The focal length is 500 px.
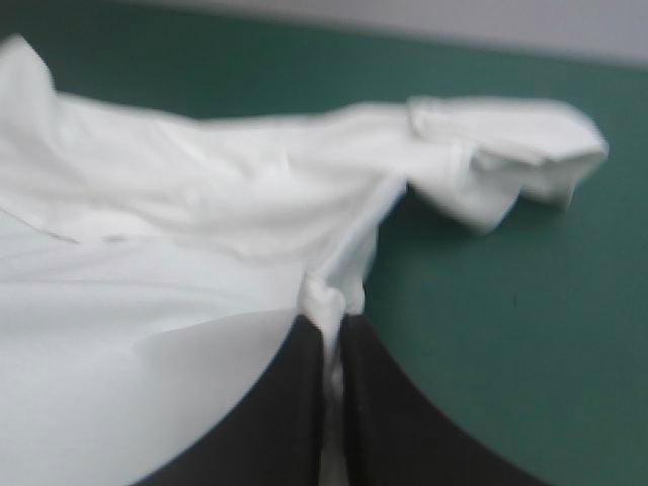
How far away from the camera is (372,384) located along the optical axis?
0.283ft

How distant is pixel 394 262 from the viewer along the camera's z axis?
40.2 cm

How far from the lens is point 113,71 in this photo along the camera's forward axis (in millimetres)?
514

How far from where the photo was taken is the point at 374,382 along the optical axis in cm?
8.7

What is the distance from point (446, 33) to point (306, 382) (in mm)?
464

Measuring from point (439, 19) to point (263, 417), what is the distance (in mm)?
486

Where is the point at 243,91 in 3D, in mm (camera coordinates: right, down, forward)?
(-77, -124, 487)

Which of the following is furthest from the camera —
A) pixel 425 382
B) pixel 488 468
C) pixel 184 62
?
pixel 184 62

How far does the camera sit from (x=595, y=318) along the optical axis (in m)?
0.375

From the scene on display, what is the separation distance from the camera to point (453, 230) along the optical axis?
0.407m

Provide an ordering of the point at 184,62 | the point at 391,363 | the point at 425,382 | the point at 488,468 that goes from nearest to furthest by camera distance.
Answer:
1. the point at 488,468
2. the point at 391,363
3. the point at 425,382
4. the point at 184,62

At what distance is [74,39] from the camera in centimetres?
54.2

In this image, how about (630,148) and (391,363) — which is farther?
(630,148)

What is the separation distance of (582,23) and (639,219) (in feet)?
0.642

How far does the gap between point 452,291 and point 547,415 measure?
105mm

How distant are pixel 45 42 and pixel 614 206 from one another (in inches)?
22.88

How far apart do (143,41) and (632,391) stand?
536mm

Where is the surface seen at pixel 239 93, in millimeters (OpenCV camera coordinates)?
(-81, -122, 486)

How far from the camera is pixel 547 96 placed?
1.482 ft

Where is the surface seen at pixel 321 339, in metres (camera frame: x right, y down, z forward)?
(0.000, 0.025, 0.105)

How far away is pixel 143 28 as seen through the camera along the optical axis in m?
0.535

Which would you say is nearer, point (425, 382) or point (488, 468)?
point (488, 468)
